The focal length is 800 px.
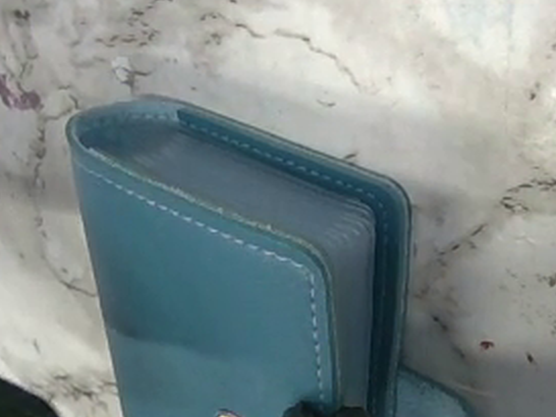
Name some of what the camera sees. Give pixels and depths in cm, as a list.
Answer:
- card holder [220, 295]: 14.3 cm

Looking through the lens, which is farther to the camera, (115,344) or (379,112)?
(115,344)

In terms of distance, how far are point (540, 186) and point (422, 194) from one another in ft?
0.076

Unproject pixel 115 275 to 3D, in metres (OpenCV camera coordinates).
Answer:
(-0.032, 0.014, 0.164)

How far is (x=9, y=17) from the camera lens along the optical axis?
0.700ft

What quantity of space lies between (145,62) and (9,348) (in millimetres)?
184

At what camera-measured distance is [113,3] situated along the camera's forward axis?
18.0 cm

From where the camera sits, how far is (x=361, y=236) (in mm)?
136

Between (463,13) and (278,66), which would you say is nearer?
(463,13)

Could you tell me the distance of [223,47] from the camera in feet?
0.527

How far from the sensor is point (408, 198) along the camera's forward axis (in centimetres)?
14.1

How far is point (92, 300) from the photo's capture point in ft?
0.817

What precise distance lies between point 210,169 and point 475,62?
5.5 centimetres

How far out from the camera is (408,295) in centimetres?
15.1

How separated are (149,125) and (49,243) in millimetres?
97

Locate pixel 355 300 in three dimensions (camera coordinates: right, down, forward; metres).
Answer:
(0.014, 0.016, 0.138)

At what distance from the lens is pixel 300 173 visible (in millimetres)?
154

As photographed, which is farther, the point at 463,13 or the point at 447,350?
the point at 447,350
